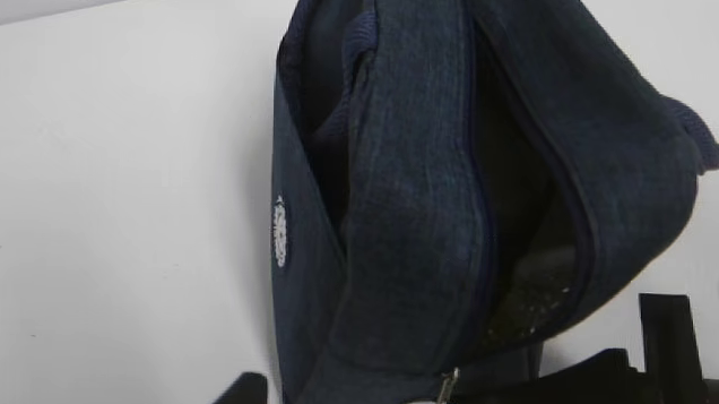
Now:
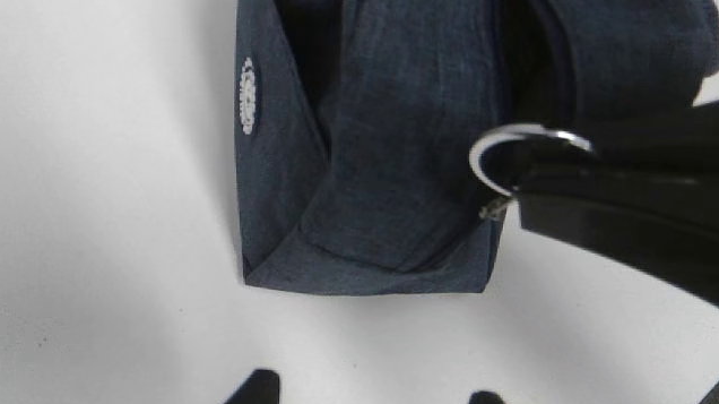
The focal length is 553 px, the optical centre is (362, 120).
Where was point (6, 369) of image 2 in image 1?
out of view
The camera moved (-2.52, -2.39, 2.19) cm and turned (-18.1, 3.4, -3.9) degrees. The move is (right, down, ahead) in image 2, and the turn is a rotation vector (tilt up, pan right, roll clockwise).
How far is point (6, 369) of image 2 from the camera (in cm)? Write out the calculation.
Same point in image 1: out of view, so can't triangulate
Estimated depth ≈ 22.7 cm
